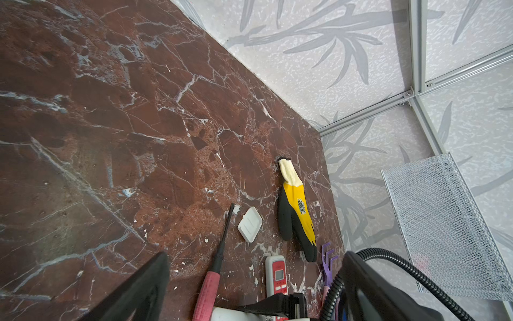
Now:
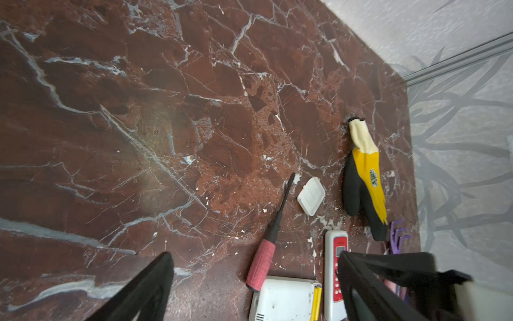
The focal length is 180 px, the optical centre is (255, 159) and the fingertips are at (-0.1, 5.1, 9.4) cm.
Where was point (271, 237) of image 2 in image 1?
[215, 268]
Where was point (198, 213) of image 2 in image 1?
[135, 246]
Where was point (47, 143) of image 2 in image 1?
out of view
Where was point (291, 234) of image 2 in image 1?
[233, 262]
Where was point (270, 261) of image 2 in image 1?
[215, 294]
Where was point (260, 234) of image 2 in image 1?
[201, 265]
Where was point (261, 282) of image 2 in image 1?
[208, 317]
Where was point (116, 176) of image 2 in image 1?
[38, 210]
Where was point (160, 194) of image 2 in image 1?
[92, 227]
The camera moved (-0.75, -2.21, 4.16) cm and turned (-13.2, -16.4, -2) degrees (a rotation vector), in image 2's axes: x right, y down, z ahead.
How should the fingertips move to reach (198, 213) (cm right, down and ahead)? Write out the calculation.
Match in image 1: (135, 246)
Lens distortion: small
Corrected for the turn = (135, 246) rotated by (13.2, 16.4, 2) degrees = (203, 189)
Parallax in y = 189 - 213 = -24 px
Pixels from centre = 189 - 159 = 30 px
Depth = (focal length · move down - pixels from centre · move ahead) / parallax = (180 · (-2.21) - 30 · 4.16) / (-24) = (-397.8 - 124.8) / (-24) = -522.6 / (-24) = 21.8 cm
Right of the camera ≈ -6.9 cm
Down from the camera ≈ 6.0 cm
From the fingertips = (right, down, depth) - fingertips = (-6.9, 6.0, 21.8) - (-0.1, 5.1, 9.4) = (-6.8, 0.9, 12.4) cm
Between the fingers? no
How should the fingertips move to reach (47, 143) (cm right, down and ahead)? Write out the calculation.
Match in image 1: out of view, so can't triangulate
Depth ≈ 14.8 cm
Right of the camera = (x - centre x) · depth / focal length = (47 - 255) · 14.8 / 180 = -17.1 cm
Down from the camera = (y - centre y) · depth / focal length = (143 - 159) · 14.8 / 180 = -1.3 cm
From the fingertips = (right, down, depth) - fingertips = (-17.1, -1.3, 14.8) - (-0.1, 5.1, 9.4) = (-17.0, -6.4, 5.4) cm
Between the fingers? no
